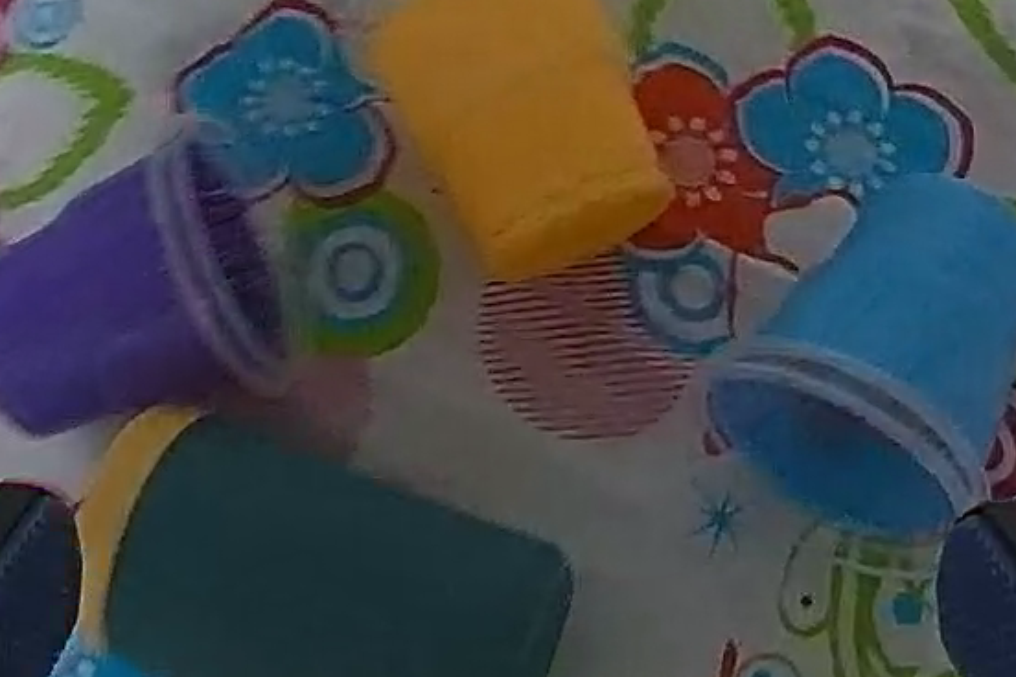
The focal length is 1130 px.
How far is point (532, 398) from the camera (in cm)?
30.3
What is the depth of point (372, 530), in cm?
24.0
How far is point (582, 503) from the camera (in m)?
0.287
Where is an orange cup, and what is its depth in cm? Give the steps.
Pixel: (496, 48)
Endpoints: (417, 151), (620, 46)
Apparent size = sqrt((620 - 417)^2 + (151 - 46)^2) = 229 px
Actual size: about 6.0 cm
Distance from the camera = focal length * actual size / apparent size = 1130 * 6.0 / 229 = 29.6 cm
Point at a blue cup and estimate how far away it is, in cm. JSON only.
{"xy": [864, 396], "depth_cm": 22.2}
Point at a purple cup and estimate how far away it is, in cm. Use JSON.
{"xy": [148, 297], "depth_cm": 25.6}
